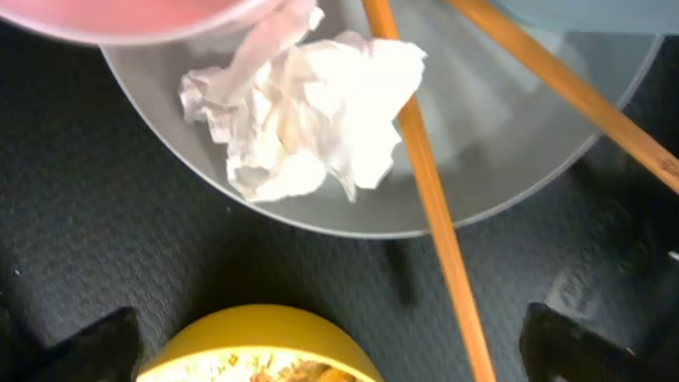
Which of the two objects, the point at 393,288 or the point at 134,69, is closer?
the point at 134,69

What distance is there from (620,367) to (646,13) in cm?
7.3

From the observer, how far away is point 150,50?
13.1cm

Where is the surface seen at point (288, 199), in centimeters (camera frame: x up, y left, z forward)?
(-0.3, 1.8, 14.6)

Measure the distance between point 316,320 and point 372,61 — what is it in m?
0.102

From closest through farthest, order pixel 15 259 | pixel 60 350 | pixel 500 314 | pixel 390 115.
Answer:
pixel 60 350 → pixel 390 115 → pixel 15 259 → pixel 500 314

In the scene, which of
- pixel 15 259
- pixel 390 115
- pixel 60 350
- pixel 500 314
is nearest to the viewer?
pixel 60 350

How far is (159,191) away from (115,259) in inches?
1.33

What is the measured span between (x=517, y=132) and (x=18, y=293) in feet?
0.668

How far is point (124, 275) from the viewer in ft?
0.537

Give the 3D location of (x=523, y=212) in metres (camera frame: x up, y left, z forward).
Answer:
(-0.009, -0.076, 0.172)

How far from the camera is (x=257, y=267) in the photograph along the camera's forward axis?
0.552ft

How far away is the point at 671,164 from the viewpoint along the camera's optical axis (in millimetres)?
137

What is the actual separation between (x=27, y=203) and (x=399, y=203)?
0.456ft

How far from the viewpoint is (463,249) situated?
6.88 inches

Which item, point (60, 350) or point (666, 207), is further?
point (666, 207)

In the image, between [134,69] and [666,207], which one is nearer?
[134,69]

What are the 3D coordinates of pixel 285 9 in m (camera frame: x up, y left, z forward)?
(0.045, 0.013, 0.102)

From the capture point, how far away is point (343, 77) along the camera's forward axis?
110 mm

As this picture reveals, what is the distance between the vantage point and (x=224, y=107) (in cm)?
13.5

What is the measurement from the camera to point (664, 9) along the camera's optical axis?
0.082 metres

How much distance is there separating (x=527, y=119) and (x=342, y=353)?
0.109 metres

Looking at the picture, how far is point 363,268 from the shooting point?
0.567 feet
